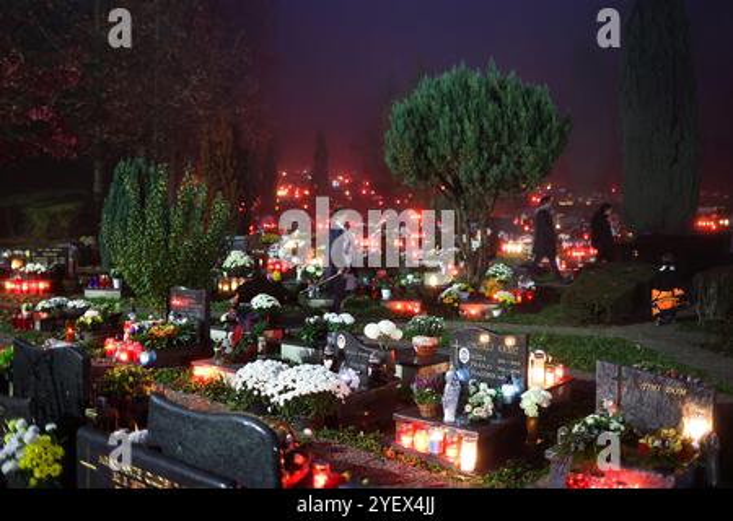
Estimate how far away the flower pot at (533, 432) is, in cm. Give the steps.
Edge pixels: (532, 416), (532, 445)
Real span ~ 35.3 cm
Span in pixels = 445 - 416 = 29 px
Focal length ~ 750 px
Depth = focal length * real span / span in pixels = 750 * 35.3 / 29 = 912.9 cm
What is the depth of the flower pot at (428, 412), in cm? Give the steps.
Edge pixels: (416, 408), (439, 408)
Real span ~ 27.6 cm
Span in pixels = 439 - 416 = 23 px
Depth = focal length * real span / span in pixels = 750 * 27.6 / 23 = 900.0 cm
